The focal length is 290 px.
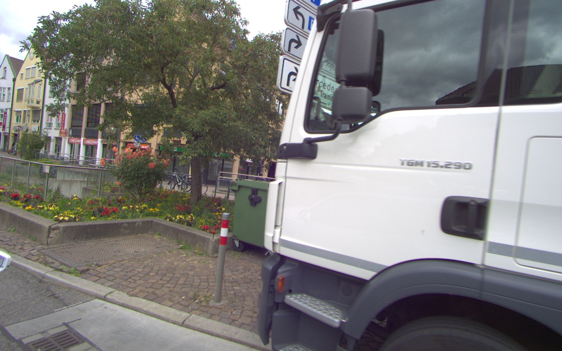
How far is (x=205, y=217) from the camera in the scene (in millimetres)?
6880

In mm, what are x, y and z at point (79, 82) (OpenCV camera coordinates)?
(-5279, -2519, 7506)

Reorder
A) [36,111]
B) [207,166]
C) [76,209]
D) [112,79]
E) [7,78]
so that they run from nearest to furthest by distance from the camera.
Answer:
[112,79] → [76,209] → [207,166] → [36,111] → [7,78]

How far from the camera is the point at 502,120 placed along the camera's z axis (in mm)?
1235

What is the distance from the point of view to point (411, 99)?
1499 millimetres

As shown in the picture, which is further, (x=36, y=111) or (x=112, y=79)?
(x=36, y=111)

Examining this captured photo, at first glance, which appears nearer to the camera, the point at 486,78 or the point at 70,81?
the point at 486,78

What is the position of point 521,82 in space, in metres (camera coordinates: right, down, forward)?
(1.07, -0.43, 1.28)

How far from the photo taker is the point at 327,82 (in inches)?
62.5

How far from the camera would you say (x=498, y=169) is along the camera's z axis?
129 centimetres

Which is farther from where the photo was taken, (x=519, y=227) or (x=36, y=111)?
(x=36, y=111)

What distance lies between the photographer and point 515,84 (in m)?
1.29

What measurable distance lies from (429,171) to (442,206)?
179mm

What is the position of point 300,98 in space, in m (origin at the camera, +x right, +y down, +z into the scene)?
(0.12, -0.53, 1.88)

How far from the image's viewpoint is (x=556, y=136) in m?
1.16

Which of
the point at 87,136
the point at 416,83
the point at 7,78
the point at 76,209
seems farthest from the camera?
the point at 7,78

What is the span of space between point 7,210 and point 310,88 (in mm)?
6309

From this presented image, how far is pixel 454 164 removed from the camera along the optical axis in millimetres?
1359

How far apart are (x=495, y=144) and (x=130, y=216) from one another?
21.9ft

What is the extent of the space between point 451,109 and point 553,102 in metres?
0.41

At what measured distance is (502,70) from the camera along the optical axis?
115 cm

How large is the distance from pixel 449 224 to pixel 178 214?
20.0 feet

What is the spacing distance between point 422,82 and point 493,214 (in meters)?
0.70
